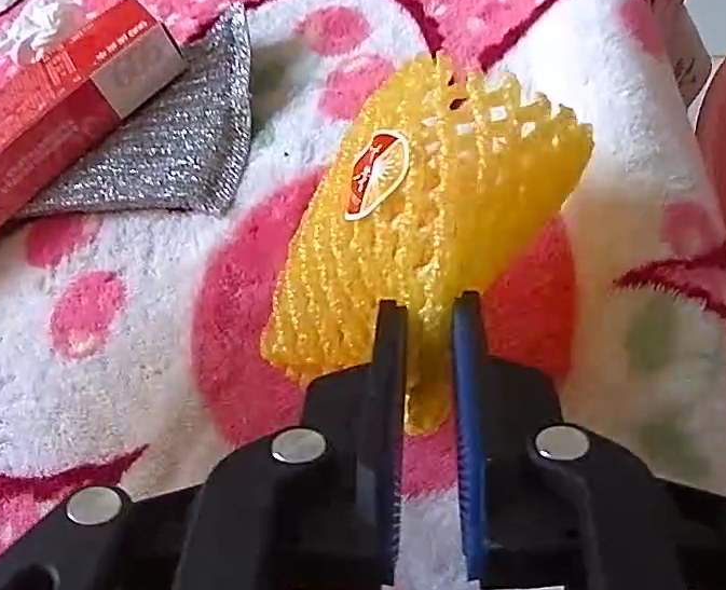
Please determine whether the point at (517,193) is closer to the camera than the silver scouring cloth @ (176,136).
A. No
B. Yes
B
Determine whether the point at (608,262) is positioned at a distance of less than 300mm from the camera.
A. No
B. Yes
B
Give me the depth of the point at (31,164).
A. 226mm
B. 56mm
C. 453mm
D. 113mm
A
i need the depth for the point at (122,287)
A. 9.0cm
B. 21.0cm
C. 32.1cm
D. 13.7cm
B
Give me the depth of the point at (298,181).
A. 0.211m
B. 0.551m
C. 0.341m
A
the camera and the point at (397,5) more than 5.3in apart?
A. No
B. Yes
B
